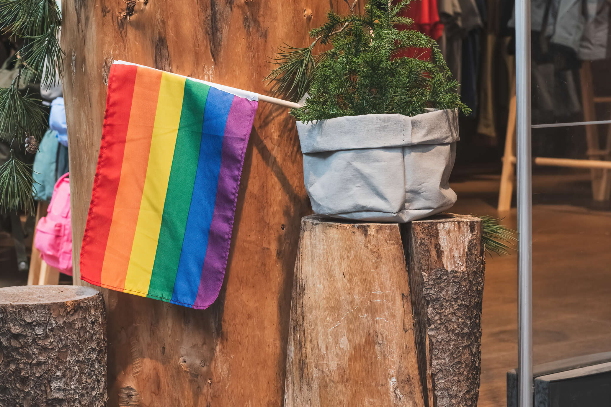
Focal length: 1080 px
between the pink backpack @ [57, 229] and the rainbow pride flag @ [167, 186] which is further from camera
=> the pink backpack
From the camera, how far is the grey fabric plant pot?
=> approximately 1.84 m
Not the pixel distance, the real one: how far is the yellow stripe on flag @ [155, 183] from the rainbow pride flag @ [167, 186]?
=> approximately 0.02 m
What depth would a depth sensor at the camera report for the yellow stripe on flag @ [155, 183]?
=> approximately 2.04 m
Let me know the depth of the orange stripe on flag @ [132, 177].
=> approximately 2.06 m
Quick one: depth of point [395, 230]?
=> approximately 1.87 m
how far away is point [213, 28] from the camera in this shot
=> approximately 2.03 m
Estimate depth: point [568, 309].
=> approximately 2.05 m
